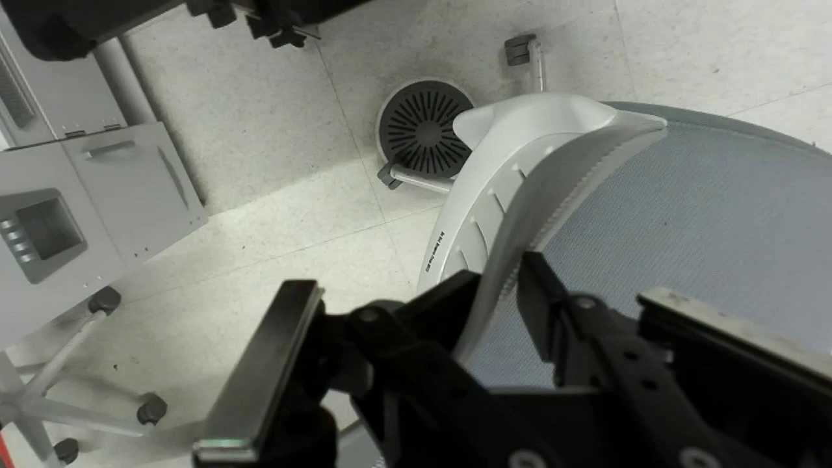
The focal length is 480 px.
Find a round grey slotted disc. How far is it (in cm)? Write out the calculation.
Position in the image: (420, 142)
Edge pixels: (413, 169), (442, 82)
Apparent size = √((442 - 413)² + (169 - 82)²) = 92 px
Physical size ≈ 20.5 cm
Depth = focal length · physical size / apparent size = 480 · 20.5 / 92 = 107.0 cm
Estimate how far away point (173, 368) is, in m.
1.39
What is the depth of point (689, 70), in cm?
98.7
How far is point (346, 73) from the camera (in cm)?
107.2
